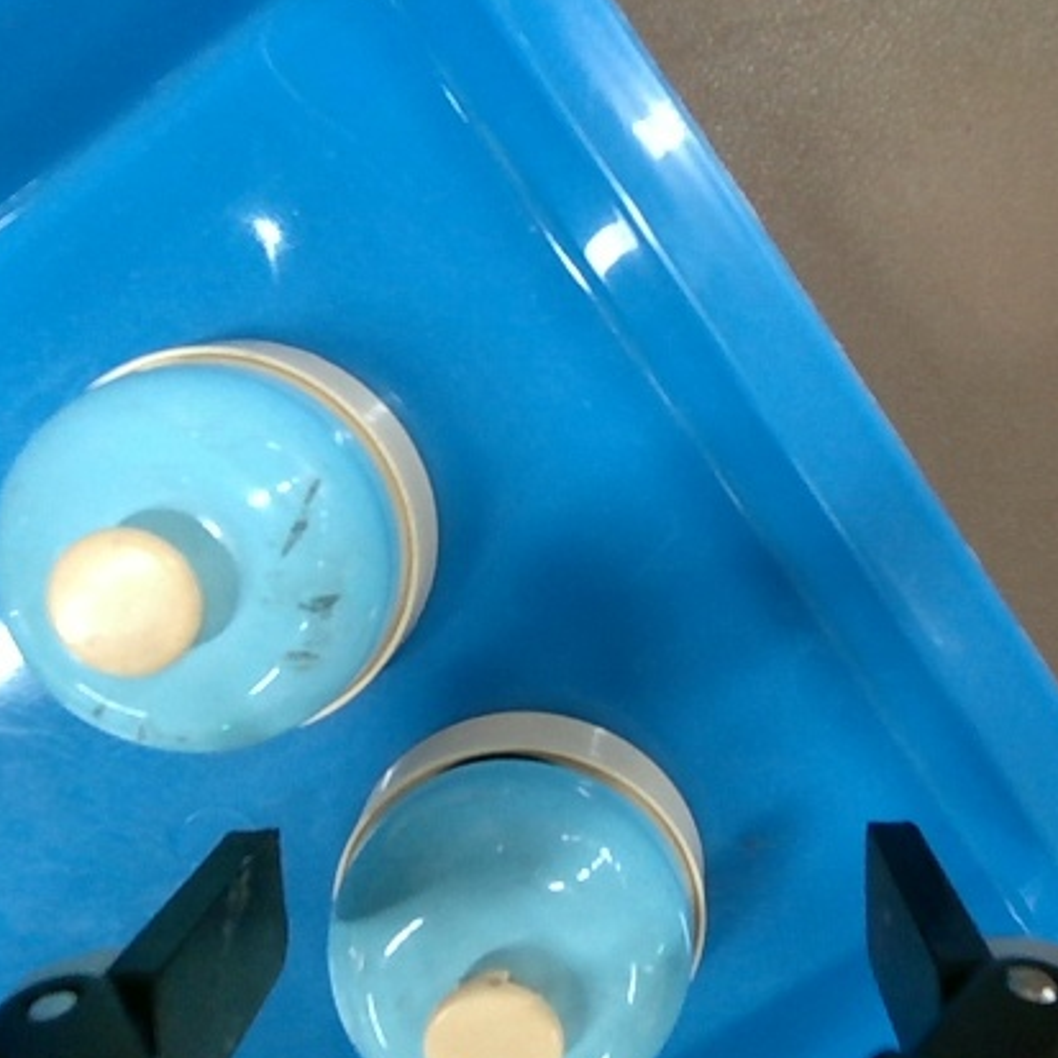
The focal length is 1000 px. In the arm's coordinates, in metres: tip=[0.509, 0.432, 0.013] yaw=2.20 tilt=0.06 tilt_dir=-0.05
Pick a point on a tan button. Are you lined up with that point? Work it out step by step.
Tan button: at (493, 1041)
Where the gripper would land: (572, 844)
Gap right in the picture ≈ -0.009 m
Gap up in the picture ≈ -0.014 m
Picture right, in the arm's axes = (cos(yaw), sin(yaw)) = (cos(2.20), sin(2.20)) = (-0.589, 0.808)
Picture up, in the arm's axes = (-sin(yaw), cos(yaw)) = (-0.808, -0.589)
Move = gap right * picture right + gap up * picture up = -0.009 * (-0.589, 0.808) + (-0.014) * (-0.808, -0.589) = (0.017, 0.001) m
Target = tip + move = (0.509, 0.432) + (0.017, 0.001) = (0.526, 0.433) m
Distance to move = sqrt(0.017^2 + 0.001^2) = 0.017 m
Lined up (within 0.02 m)? 0.017 < 0.02, so yes
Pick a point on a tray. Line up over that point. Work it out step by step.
Tray: at (334, 108)
Where the gripper would land: (572, 844)
Gap right in the picture ≈ -0.037 m
Gap up in the picture ≈ 0.119 m
Picture right, in the arm's axes = (cos(yaw), sin(yaw)) = (cos(2.20), sin(2.20)) = (-0.589, 0.808)
Picture up, in the arm's axes = (-sin(yaw), cos(yaw)) = (-0.808, -0.589)
Move = gap right * picture right + gap up * picture up = -0.037 * (-0.589, 0.808) + 0.119 * (-0.808, -0.589) = (-0.074, -0.100) m
Target = tip + move = (0.509, 0.432) + (-0.074, -0.100) = (0.435, 0.332) m
Distance to move = sqrt((-0.074)^2 + (-0.100)^2) = 0.124 m
Lined up to begin with (within 0.02 m)? 0.124 >= 0.02, so no
